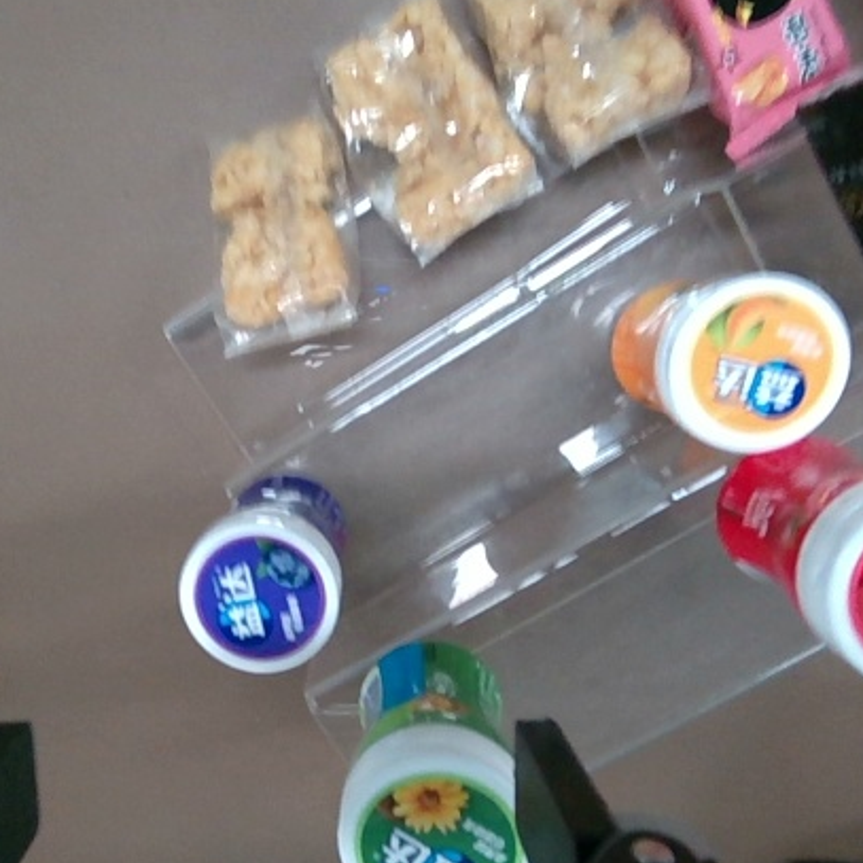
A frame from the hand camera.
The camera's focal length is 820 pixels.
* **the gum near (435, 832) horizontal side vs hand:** Right.
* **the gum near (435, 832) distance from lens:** 220 millimetres.
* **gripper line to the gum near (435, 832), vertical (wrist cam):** Down by 58 millimetres.
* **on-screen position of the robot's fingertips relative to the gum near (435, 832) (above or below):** Above.
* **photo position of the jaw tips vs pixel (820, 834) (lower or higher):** Higher.
